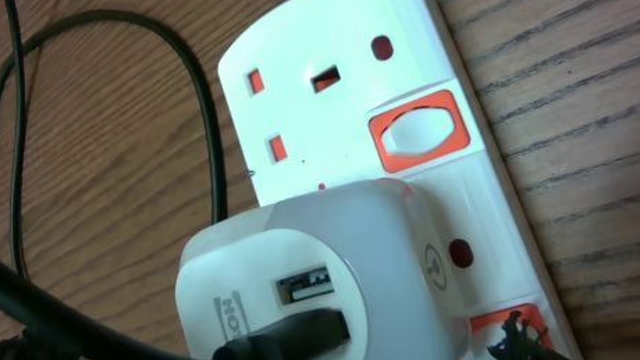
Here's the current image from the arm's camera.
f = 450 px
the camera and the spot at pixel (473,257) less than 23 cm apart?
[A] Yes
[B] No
A
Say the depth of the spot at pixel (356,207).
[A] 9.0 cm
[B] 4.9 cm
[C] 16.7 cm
A
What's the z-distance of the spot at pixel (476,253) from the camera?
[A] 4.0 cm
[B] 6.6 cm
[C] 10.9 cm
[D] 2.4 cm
C
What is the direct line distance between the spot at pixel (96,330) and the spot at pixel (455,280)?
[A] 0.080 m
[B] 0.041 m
A
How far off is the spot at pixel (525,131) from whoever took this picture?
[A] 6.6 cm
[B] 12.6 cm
B
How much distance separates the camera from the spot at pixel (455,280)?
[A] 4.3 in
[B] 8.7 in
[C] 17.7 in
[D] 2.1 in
A
